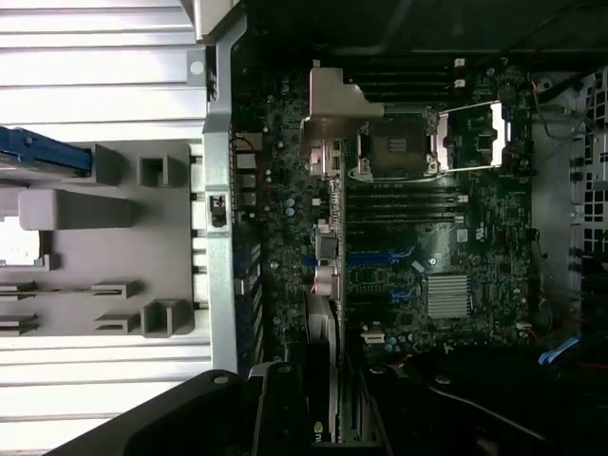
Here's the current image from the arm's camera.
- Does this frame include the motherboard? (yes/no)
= yes
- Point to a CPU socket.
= <394, 152>
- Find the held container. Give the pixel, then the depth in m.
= not found
